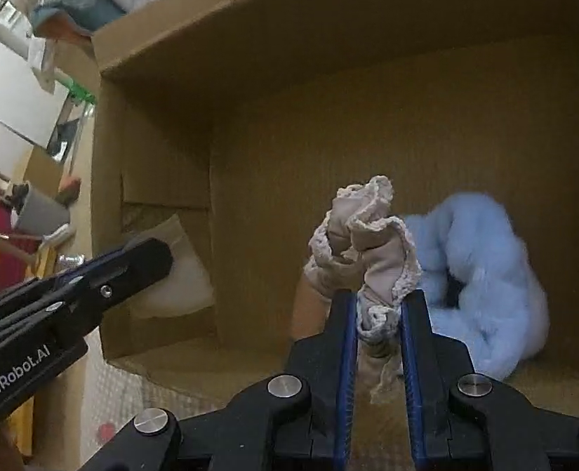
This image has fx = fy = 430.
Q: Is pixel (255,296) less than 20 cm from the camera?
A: No
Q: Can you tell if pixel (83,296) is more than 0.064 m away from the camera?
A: Yes
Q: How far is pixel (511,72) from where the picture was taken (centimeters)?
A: 19.8 cm
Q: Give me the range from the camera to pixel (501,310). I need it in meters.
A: 0.161 m
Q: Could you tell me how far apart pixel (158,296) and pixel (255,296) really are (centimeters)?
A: 11.3 cm
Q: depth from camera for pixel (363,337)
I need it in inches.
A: 4.5 in
